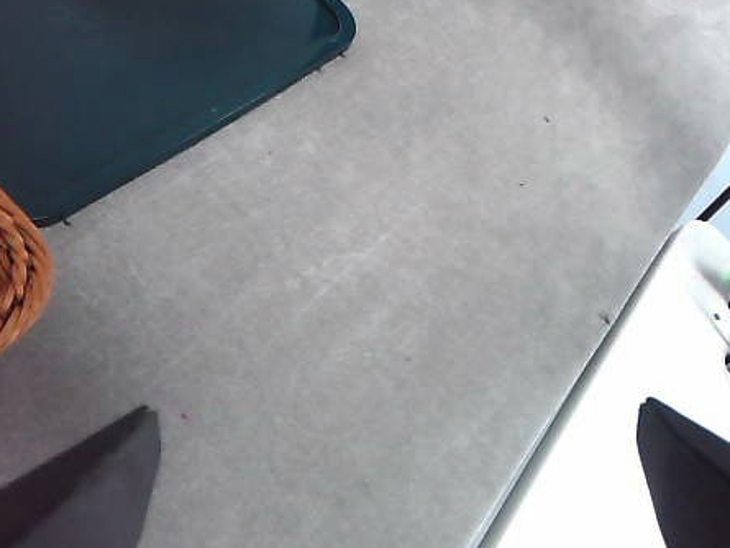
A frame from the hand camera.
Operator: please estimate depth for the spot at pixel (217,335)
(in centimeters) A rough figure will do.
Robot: ~38 cm
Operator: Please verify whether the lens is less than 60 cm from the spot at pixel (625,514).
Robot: Yes
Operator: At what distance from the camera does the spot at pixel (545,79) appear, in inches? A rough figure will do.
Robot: ~23 in
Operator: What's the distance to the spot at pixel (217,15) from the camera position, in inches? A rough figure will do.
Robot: ~18 in
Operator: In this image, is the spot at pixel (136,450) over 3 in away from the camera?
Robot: Yes
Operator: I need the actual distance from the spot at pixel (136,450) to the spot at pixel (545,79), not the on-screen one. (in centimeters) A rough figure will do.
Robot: ~52 cm
